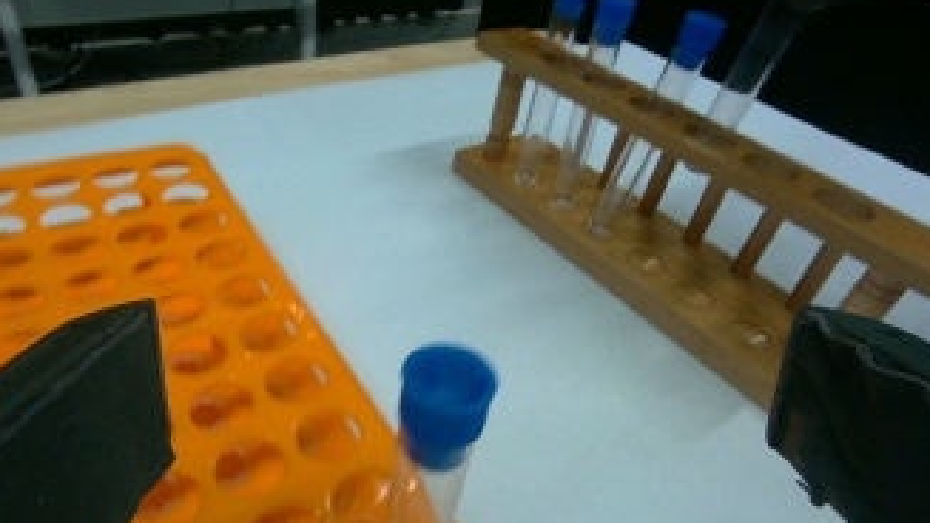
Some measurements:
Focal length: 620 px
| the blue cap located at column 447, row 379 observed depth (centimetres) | 10.7 |
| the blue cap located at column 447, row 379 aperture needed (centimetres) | 1.4 |
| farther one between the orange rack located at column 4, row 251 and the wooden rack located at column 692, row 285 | wooden rack |
